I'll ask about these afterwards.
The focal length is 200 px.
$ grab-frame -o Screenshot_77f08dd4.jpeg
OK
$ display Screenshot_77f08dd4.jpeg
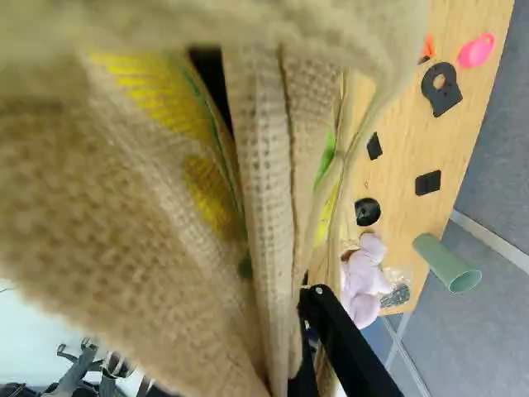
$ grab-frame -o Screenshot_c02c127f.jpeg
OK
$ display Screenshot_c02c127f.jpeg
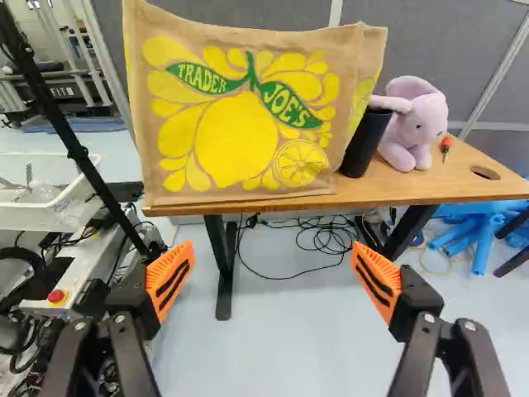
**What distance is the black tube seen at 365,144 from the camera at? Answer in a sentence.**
The depth is 47.0 cm.

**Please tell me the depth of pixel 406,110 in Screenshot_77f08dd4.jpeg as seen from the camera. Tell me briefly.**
Roughly 45.4 cm.

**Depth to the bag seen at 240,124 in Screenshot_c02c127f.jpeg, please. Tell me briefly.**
Estimated at 41.7 cm.

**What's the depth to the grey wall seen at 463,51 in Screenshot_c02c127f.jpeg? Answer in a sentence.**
That's 85.7 cm.

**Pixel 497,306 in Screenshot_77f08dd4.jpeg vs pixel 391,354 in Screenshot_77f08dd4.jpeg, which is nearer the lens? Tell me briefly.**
Pixel 497,306 in Screenshot_77f08dd4.jpeg, it seems.

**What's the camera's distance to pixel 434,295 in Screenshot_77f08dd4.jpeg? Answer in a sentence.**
The camera is 78.6 cm from pixel 434,295 in Screenshot_77f08dd4.jpeg.

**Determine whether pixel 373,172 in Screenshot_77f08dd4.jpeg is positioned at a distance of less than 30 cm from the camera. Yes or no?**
no

